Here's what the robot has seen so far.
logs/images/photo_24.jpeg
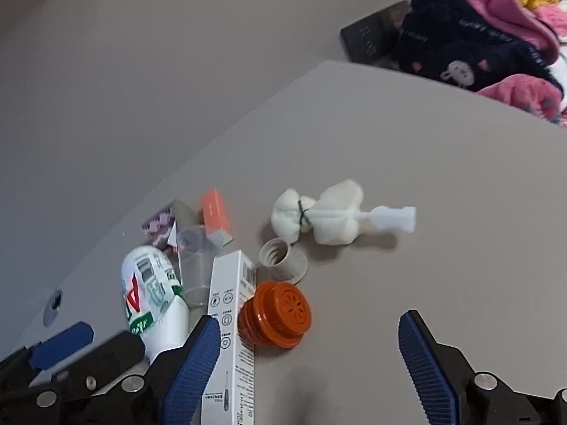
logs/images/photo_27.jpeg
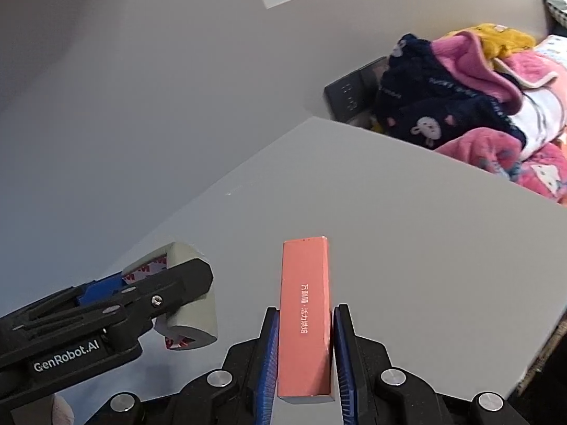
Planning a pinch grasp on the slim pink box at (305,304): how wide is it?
0.019m or so.

